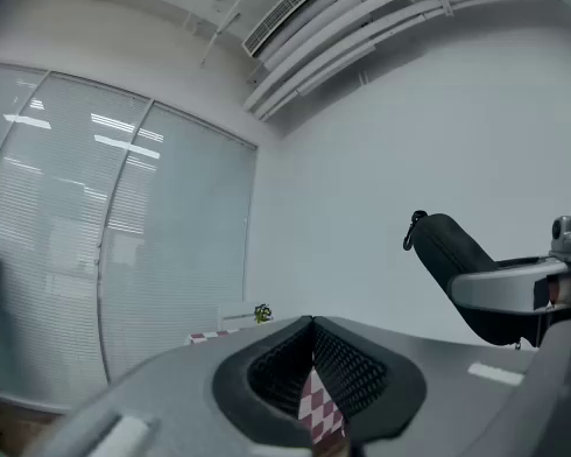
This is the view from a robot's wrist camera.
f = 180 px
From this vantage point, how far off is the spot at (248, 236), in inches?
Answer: 61.1 in
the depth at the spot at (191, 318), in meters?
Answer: 1.150 m
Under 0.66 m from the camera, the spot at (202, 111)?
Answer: no
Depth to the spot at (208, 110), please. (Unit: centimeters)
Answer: 143.0 cm
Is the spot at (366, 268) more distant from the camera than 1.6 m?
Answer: no
